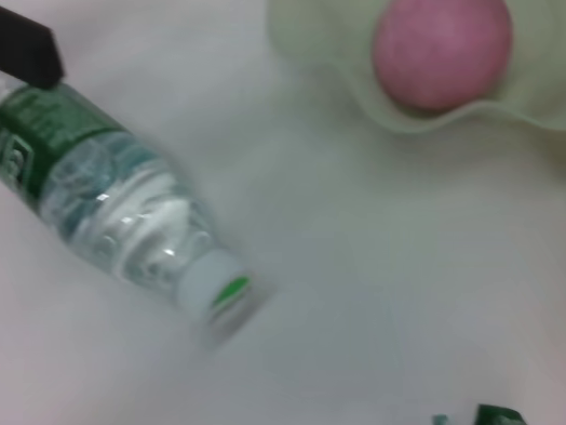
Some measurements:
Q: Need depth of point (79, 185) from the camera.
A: 29.0 centimetres
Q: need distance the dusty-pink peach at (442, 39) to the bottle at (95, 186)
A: 16.4 centimetres
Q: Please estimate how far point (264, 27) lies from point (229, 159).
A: 9.3 centimetres
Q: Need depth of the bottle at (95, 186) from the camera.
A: 28.9 centimetres
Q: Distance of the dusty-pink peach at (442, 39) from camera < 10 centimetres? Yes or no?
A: No
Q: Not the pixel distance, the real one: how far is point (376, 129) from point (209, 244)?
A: 11.3 centimetres
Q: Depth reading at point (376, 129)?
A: 33.6 centimetres
